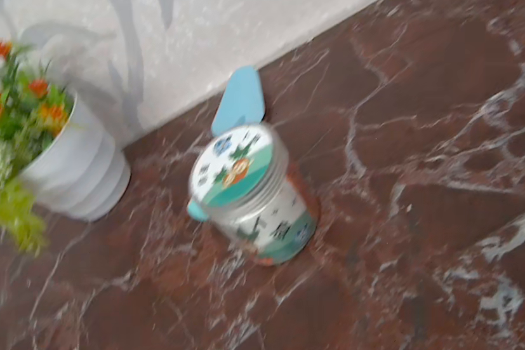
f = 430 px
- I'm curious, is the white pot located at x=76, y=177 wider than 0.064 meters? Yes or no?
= yes
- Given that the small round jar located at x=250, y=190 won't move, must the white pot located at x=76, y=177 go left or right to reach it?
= right
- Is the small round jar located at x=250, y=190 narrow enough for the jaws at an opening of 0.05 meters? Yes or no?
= no
